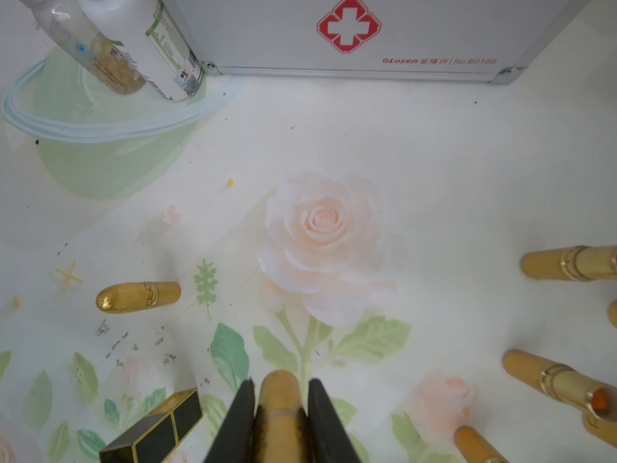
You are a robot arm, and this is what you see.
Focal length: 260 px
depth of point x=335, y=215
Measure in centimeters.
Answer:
21.6 cm
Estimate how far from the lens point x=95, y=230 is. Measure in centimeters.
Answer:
23.0 cm
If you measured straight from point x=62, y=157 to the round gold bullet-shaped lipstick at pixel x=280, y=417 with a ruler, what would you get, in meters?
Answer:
0.323 m
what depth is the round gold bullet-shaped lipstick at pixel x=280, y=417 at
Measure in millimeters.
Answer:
73 mm
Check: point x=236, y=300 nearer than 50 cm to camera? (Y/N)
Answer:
Y
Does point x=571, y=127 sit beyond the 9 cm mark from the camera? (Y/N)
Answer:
Y
